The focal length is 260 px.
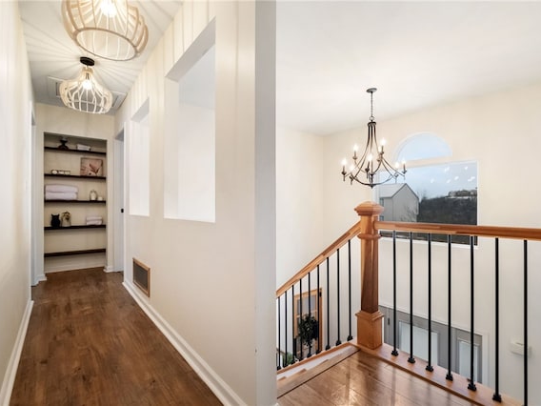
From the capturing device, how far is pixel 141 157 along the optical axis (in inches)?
130

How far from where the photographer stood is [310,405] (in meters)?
1.46

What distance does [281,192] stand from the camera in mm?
5032

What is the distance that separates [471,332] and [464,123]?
323cm

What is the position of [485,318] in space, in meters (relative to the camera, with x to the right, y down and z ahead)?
(2.88, 1.55, 3.51)

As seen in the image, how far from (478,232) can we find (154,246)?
102 inches

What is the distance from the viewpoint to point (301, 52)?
261 cm

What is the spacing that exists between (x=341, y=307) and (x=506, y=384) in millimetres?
2505

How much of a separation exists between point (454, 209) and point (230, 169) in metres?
3.91

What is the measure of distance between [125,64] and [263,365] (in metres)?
3.23

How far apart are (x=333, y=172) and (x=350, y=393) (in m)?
4.41

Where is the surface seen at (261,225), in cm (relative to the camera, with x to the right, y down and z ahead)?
(-5, 11, 130)

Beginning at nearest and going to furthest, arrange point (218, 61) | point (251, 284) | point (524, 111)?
point (251, 284), point (218, 61), point (524, 111)

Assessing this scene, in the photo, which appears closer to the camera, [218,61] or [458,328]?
[218,61]

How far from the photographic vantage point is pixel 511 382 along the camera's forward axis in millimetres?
3300

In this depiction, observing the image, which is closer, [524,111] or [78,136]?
[524,111]

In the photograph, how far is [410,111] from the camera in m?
4.14

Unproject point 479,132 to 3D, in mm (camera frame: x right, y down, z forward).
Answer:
(2871, -964, 3595)

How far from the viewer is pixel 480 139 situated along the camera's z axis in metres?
3.58

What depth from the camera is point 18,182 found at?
2.19 meters

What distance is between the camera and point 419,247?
4189mm

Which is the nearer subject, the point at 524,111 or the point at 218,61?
the point at 218,61

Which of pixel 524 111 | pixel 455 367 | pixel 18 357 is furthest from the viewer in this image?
pixel 455 367
